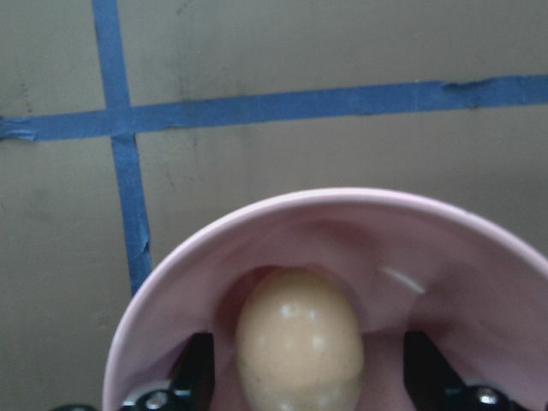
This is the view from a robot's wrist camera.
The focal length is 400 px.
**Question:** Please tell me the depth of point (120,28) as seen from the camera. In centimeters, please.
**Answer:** 14.9

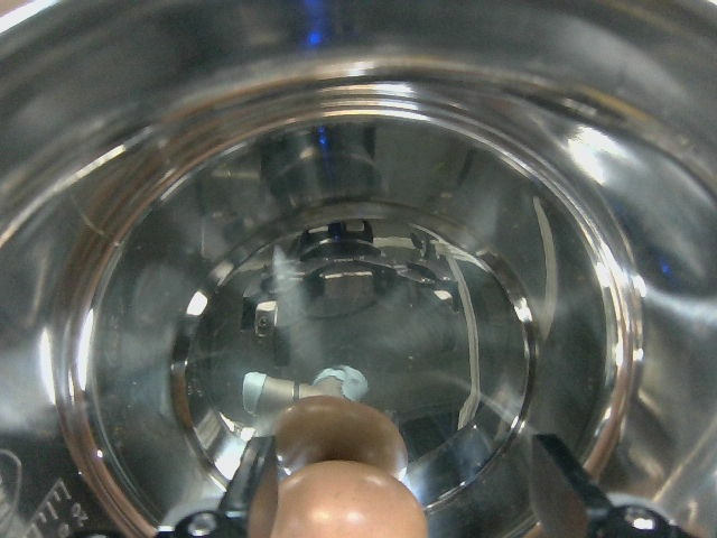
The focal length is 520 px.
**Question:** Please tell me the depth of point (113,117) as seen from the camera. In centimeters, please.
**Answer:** 15.4

